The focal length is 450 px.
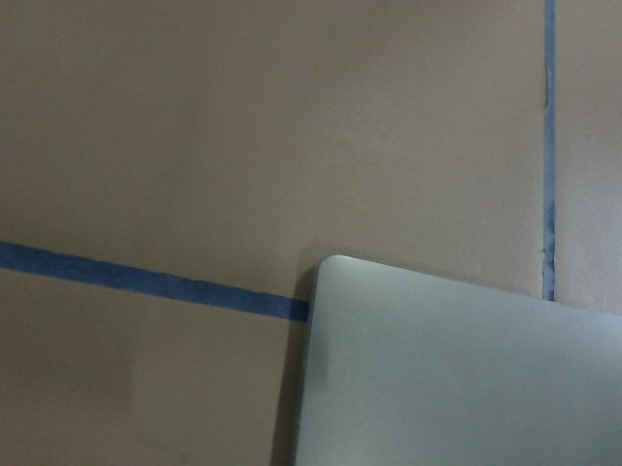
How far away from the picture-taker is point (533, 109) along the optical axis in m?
0.295

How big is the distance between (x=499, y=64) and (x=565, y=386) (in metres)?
0.200

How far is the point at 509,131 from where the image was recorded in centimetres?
28.3

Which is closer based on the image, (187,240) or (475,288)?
(187,240)

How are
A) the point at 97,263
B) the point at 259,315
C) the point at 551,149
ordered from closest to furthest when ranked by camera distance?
the point at 97,263 → the point at 259,315 → the point at 551,149

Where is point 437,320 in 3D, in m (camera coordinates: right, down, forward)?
(0.064, 0.043, 0.229)

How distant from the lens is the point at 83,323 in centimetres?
17.6

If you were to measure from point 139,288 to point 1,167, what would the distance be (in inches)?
2.75

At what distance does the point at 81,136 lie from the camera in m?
0.187

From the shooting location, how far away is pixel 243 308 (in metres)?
0.200

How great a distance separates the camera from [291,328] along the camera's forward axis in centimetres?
20.7

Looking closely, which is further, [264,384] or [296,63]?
[296,63]

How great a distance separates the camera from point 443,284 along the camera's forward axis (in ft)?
0.765

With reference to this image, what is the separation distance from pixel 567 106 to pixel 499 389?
20.0cm

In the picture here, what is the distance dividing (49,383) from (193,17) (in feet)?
0.562

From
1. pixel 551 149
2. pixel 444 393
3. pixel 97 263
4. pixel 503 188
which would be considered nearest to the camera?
pixel 97 263

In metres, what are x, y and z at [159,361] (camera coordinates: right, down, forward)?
(-0.062, 0.051, 0.184)

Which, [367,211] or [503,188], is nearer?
[367,211]

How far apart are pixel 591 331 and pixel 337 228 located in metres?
0.172

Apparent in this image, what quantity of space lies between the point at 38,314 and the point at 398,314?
6.08 inches

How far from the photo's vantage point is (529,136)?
0.950ft

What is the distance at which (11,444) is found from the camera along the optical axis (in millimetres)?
161

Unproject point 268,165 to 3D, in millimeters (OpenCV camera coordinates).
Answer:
(-20, -34, 217)
